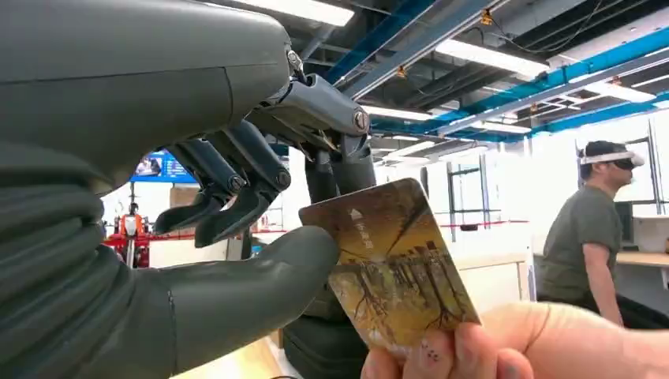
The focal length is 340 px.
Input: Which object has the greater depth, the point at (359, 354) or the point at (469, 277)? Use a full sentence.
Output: Comparing the point at (469, 277) and the point at (359, 354), the more distant object is the point at (359, 354).
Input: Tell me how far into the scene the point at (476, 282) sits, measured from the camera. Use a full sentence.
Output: The camera is separated from the point at (476, 282) by 44cm.
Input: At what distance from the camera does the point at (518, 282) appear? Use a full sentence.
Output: The z-distance from the camera to the point at (518, 282) is 46cm.
